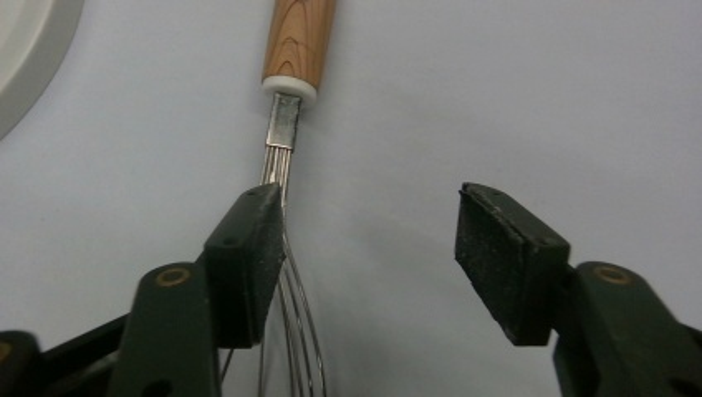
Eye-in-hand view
Say the depth of the surface at 310,129. Tell me briefly.

About 5.7 inches.

does the camera sit more than 3 inches from the whisk @ 285,149
(Y/N)

Y

Camera-to-white counter @ 512,100 range? Tell me briefly.

Maybe 5.9 inches.

The surface at 638,303 — depth? Answer in a sentence.

I'd estimate 2.4 inches.

What distance separates the surface at 689,171 from the camera? Answer in a sentence.

The camera is 5.9 inches from the surface at 689,171.

For this image, determine the depth of the surface at 441,174. Tell me briefly.

5.7 inches or so.

